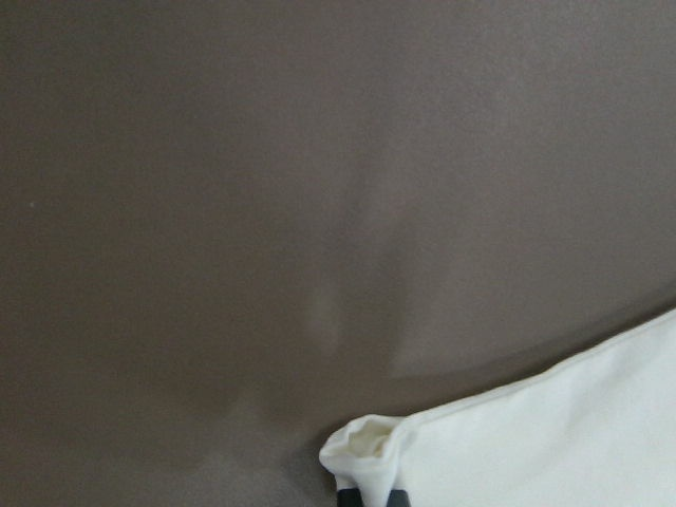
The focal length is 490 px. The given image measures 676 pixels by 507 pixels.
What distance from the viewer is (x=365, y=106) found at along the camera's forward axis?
0.150 metres

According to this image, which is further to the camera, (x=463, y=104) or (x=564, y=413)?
(x=564, y=413)

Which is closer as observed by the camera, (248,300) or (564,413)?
(248,300)

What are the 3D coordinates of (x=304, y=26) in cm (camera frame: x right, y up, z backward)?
(-1.0, 6.6, -14.1)

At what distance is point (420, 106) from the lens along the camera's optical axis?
6.07 inches

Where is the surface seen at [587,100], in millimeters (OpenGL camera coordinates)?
(86, 54, -170)

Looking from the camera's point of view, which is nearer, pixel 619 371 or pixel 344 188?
pixel 344 188

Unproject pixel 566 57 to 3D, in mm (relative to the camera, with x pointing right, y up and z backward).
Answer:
(77, 67, -165)

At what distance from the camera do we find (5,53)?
123 millimetres

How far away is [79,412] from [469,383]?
12.3cm

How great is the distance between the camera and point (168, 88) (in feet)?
0.440

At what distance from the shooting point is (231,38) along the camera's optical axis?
13.7 cm

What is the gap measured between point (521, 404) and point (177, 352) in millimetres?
119

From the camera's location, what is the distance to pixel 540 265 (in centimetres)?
17.3

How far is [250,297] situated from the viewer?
0.147 metres

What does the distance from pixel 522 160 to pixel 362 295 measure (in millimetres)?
71

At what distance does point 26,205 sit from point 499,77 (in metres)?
0.145

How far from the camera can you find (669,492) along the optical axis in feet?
0.661

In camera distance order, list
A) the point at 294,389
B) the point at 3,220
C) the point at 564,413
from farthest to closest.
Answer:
1. the point at 564,413
2. the point at 294,389
3. the point at 3,220

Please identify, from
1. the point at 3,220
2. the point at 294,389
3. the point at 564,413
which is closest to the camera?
the point at 3,220

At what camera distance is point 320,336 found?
0.154m

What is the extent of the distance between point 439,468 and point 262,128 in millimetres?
126

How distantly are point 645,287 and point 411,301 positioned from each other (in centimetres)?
9.7
